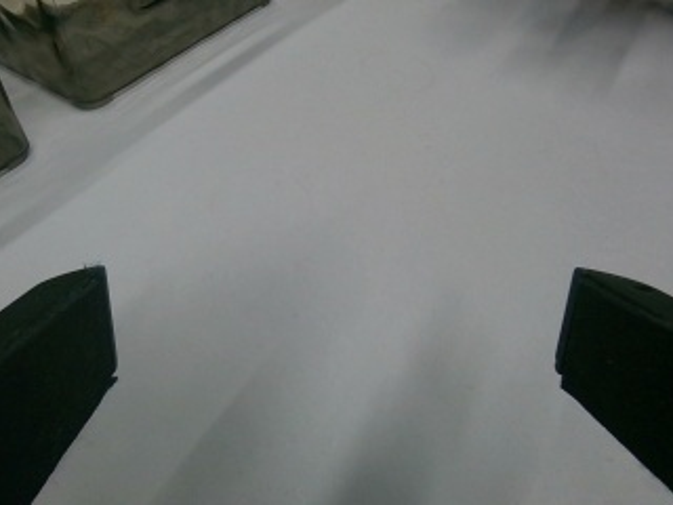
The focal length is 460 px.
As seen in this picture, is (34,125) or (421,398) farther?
(34,125)

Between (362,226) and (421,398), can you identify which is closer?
(421,398)

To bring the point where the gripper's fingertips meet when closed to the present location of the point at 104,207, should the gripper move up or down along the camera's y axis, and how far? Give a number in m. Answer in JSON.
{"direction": "up", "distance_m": 0.025}

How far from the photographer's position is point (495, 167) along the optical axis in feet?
0.684

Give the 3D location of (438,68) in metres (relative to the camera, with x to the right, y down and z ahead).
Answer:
(0.055, -0.100, 0.254)

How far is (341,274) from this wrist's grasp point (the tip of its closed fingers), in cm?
4.8

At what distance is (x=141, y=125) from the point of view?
0.643 ft

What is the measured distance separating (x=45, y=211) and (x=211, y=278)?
0.231ft

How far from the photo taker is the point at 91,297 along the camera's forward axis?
7.2 cm

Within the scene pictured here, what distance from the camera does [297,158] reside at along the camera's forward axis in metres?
0.196

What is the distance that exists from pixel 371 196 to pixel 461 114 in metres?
0.078

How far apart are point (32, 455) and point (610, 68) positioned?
12.68 inches

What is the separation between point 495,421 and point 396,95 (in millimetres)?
161

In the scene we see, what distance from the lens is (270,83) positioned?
0.747 feet

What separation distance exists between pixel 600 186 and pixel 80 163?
0.726 feet

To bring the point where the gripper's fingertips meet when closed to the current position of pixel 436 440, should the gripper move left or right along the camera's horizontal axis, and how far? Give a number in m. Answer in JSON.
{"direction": "right", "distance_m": 0.029}

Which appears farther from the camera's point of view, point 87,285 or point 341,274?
point 341,274

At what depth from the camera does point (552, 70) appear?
10.48 inches

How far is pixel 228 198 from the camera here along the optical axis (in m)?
0.176

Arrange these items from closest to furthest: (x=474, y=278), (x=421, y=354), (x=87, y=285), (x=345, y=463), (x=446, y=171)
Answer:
(x=87, y=285) < (x=345, y=463) < (x=421, y=354) < (x=474, y=278) < (x=446, y=171)

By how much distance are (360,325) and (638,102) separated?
21.1 centimetres

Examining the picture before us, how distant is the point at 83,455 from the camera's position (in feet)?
0.375

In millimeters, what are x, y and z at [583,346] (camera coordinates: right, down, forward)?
(41, 16, 80)

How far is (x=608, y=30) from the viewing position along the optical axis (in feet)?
1.000

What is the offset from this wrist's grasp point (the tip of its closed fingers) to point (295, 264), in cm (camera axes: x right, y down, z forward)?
(-1.4, -0.3, 4.8)

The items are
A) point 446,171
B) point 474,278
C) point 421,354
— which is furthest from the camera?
point 446,171

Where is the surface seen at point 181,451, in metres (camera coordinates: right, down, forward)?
(-0.042, 0.054, 0.119)
